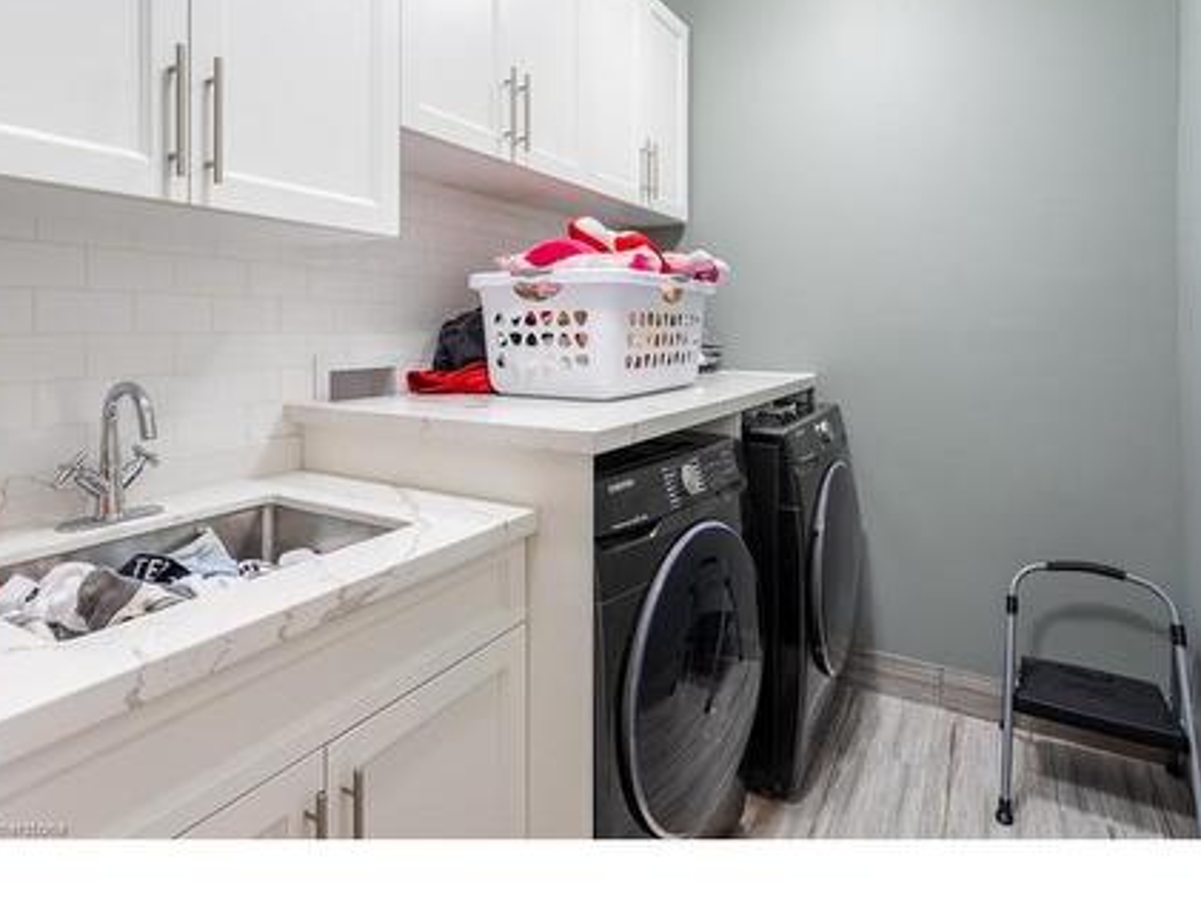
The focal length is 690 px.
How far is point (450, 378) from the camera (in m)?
1.817
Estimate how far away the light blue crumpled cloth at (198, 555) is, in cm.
122.9
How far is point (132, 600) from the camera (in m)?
0.938
